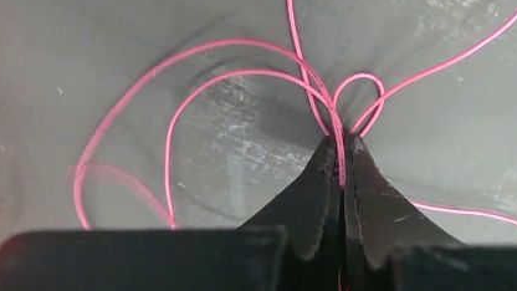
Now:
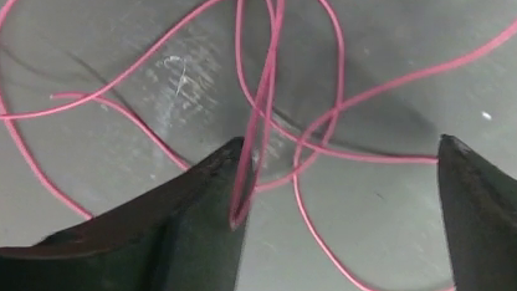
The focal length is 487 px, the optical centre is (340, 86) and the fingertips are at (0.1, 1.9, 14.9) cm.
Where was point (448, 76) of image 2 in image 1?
[500, 83]
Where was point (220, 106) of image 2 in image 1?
[287, 161]
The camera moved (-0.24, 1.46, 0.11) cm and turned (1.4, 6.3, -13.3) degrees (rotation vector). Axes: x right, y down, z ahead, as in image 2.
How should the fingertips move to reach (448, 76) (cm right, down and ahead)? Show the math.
Same point in image 1: (500, 83)
Lens distortion: small
Without the rotation = (500, 83) rotated by (-1.4, -6.3, 13.3) degrees = (438, 125)
Shift in y = 125 - 76 = 49 px
Pixels from centre = 125 - 86 = 39 px
Depth = (focal length × move down - pixels from centre × move ahead) / shift = (487 × 1.46 - 39 × 0.11) / 49 = (711.02 - 4.29) / 49 = 706.73 / 49 = 14.4 cm
Right of the camera = (x - centre x) × depth / focal length = (448 - 340) × 14.4 / 487 = 3.2 cm
Down from the camera = (y - centre y) × depth / focal length = (76 - 86) × 14.4 / 487 = -0.3 cm
Offset = (right, down, depth) - fingertips = (3.2, -0.3, 14.4) - (0.1, 1.9, 14.9) = (3.1, -2.2, -0.5) cm
Would the fingertips close on that exact spot? maybe
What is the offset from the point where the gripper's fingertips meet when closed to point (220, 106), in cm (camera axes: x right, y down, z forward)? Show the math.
Same point in image 1: (287, 161)
Lens distortion: small
Without the rotation = (287, 161) rotated by (-1.4, -6.3, 13.3) degrees = (214, 154)
Shift in y = 154 - 106 = 48 px
Pixels from centre = 154 - 86 = 68 px
Depth = (focal length × move down - pixels from centre × move ahead) / shift = (487 × 1.46 - 68 × 0.11) / 48 = (711.02 - 7.48) / 48 = 703.54 / 48 = 14.7 cm
Right of the camera = (x - centre x) × depth / focal length = (220 - 340) × 14.7 / 487 = -3.6 cm
Down from the camera = (y - centre y) × depth / focal length = (106 - 86) × 14.7 / 487 = 0.6 cm
Offset = (right, down, depth) - fingertips = (-3.6, 0.6, 14.7) - (0.1, 1.9, 14.9) = (-3.7, -1.3, -0.2) cm
Would the fingertips close on that exact spot? maybe
